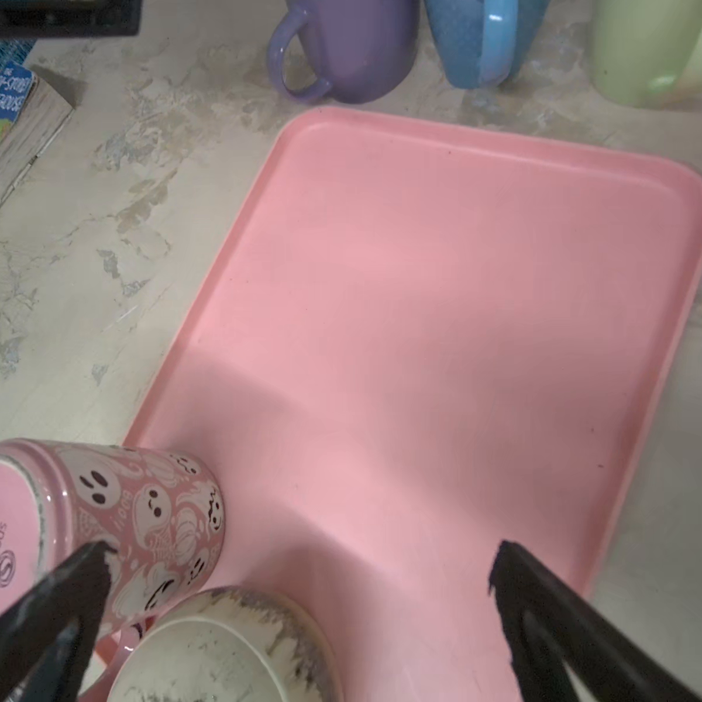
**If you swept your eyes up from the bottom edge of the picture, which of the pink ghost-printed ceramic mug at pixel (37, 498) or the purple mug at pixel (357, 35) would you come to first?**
The pink ghost-printed ceramic mug

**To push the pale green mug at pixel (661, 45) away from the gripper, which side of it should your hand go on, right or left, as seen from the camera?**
Left

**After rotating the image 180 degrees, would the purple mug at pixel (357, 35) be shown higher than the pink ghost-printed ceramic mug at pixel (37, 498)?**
No

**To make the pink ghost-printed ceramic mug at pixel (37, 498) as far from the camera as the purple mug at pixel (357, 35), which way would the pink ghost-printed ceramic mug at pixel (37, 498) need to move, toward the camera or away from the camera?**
Away from the camera

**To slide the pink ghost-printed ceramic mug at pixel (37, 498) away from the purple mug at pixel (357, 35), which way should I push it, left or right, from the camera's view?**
Left

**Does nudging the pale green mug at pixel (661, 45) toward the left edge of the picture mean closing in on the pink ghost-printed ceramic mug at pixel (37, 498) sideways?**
Yes

